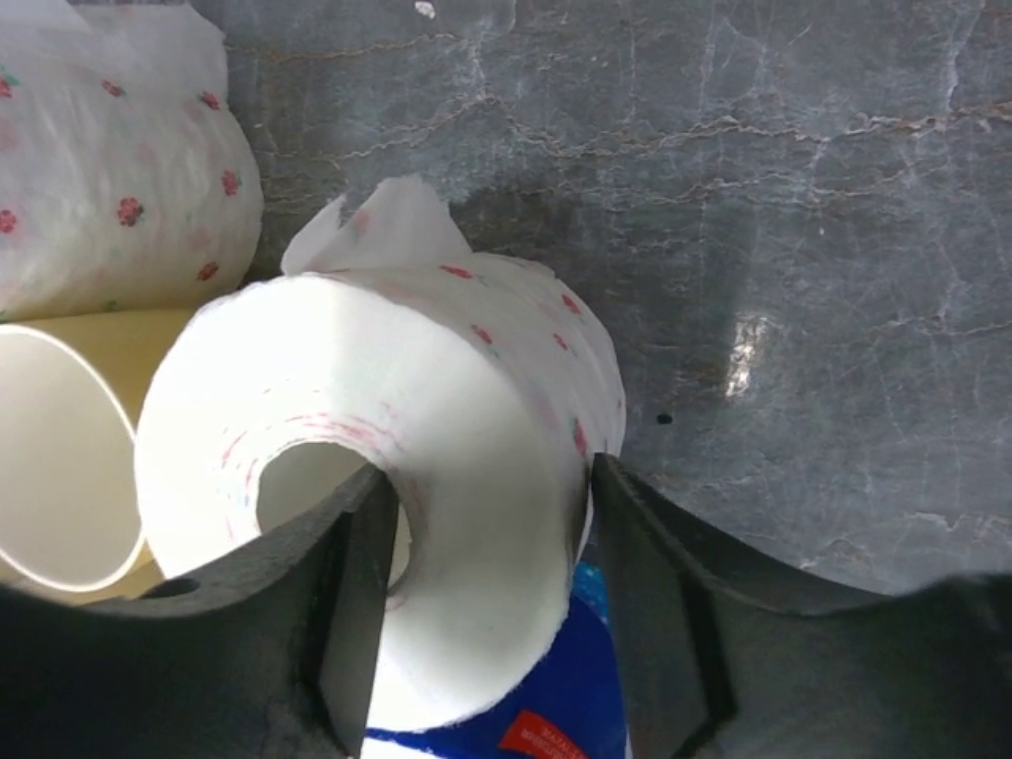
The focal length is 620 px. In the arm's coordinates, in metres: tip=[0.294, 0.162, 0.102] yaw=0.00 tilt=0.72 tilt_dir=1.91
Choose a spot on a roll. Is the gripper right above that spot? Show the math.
Roll: at (462, 372)
Going straight down, the gripper lands at: (495, 467)
Offset right in the picture ≈ 0.001 m
Offset up in the picture ≈ 0.027 m
Picture right, in the arm's axes = (cos(yaw), sin(yaw)) = (cos(0.00), sin(0.00)) = (1.000, 0.000)
Picture up, in the arm's axes = (-sin(yaw), cos(yaw)) = (0.000, 1.000)
Move = offset right * picture right + offset up * picture up = 0.001 * (1.000, 0.000) + 0.027 * (0.000, 1.000) = (0.001, 0.027) m
Target = tip + move = (0.294, 0.162) + (0.001, 0.027) = (0.295, 0.189) m
Length of the move = sqrt(0.001^2 + 0.027^2) = 0.027 m
Lined up (within 0.02 m)? 0.027 >= 0.02, so no
